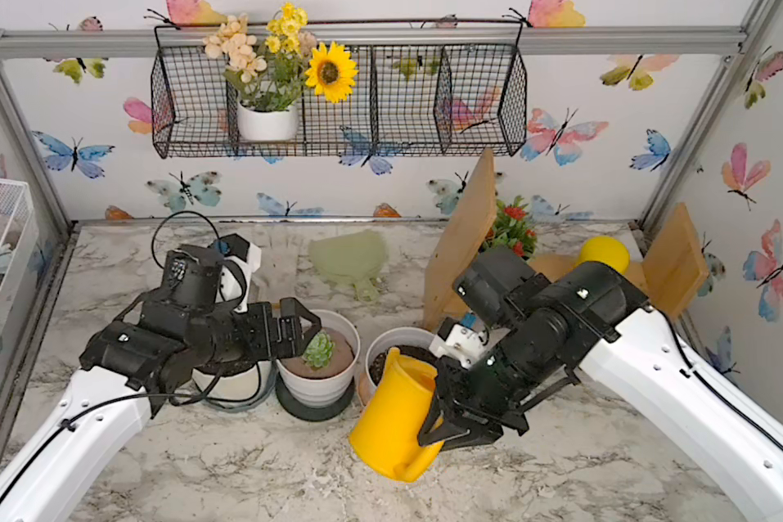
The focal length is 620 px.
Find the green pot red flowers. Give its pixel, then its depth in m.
(513, 230), 0.963 m
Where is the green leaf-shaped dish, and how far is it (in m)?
(357, 259), 1.183 m
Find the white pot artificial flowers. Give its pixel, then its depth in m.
(269, 69), 0.877 m
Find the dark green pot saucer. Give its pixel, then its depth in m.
(303, 411), 0.960 m
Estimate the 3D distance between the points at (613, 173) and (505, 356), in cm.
74.9
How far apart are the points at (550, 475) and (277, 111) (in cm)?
67.1
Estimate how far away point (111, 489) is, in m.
0.899
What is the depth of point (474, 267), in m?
0.593
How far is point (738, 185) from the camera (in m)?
1.005
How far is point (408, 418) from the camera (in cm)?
69.8
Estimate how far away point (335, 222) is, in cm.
125.9
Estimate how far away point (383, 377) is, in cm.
72.8
